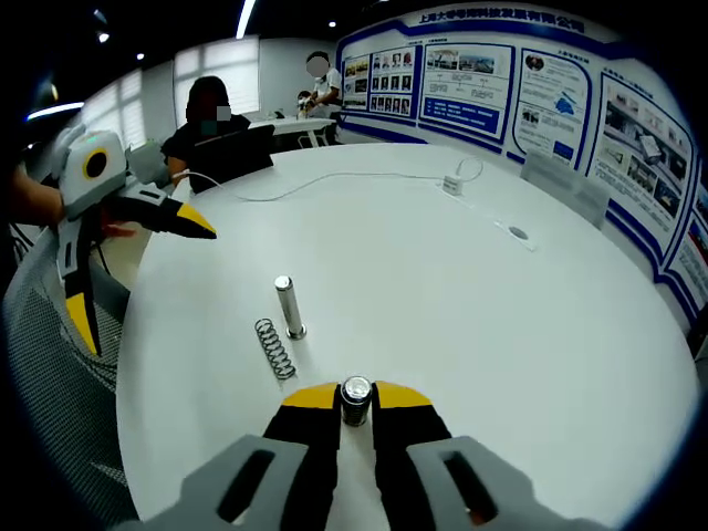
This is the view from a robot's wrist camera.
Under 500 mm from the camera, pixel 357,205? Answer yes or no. yes
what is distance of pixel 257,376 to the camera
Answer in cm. 15.1 cm
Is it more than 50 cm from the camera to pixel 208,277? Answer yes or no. no
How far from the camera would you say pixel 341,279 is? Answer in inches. 9.3 in
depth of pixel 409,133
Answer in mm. 2610 mm
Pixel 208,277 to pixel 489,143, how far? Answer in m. 2.439 m
